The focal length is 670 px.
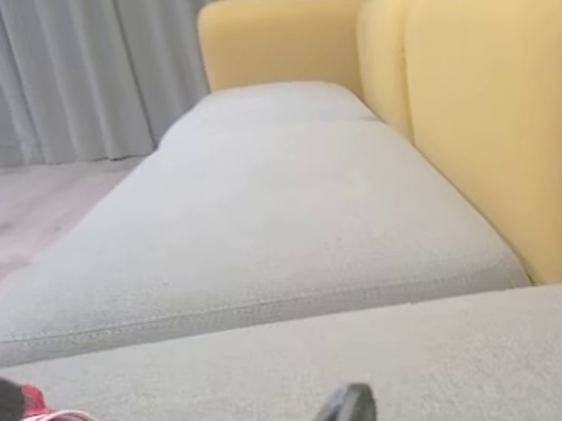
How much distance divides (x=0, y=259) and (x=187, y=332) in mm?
1765

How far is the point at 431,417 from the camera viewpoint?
1.098 feet

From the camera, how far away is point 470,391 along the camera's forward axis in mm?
353

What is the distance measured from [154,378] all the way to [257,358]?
0.061 m

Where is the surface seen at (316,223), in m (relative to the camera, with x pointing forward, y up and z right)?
(0.800, -0.014, 0.040)

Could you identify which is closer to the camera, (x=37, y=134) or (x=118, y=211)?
(x=118, y=211)

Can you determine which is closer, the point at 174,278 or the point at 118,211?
the point at 174,278

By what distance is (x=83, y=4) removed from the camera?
3.809 m

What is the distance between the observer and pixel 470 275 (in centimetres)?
67.6

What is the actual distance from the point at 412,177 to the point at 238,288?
41.5cm

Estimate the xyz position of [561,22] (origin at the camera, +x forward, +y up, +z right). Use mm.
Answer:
(628, 184, 259)

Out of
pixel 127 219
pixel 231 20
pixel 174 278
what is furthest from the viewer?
pixel 231 20

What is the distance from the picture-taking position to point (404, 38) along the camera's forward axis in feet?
5.645

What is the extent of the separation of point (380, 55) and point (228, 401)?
1.855 m

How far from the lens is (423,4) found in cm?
141.1

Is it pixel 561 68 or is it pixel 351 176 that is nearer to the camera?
pixel 561 68

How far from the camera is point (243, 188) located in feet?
3.266

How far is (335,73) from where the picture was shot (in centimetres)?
294.9

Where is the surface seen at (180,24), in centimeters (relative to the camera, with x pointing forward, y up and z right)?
(384.7, 89.5, -45.1)

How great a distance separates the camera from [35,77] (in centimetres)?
390.0

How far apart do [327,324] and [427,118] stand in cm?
102.4

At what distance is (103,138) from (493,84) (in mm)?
3302

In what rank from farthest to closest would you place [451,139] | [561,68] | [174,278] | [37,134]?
1. [37,134]
2. [451,139]
3. [174,278]
4. [561,68]
